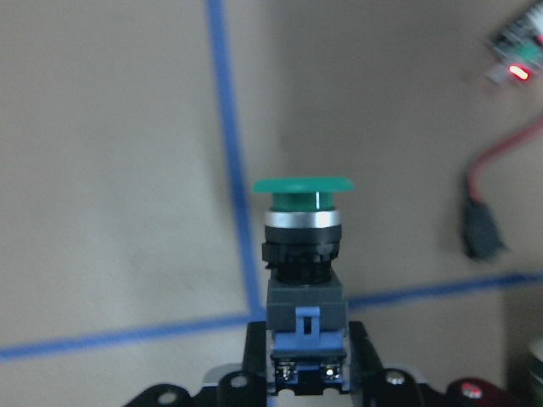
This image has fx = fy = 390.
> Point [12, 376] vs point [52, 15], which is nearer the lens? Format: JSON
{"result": "point [52, 15]"}
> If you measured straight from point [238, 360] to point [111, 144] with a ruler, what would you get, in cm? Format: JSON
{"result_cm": 17.1}
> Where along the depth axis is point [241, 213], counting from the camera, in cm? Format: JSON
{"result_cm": 26.1}
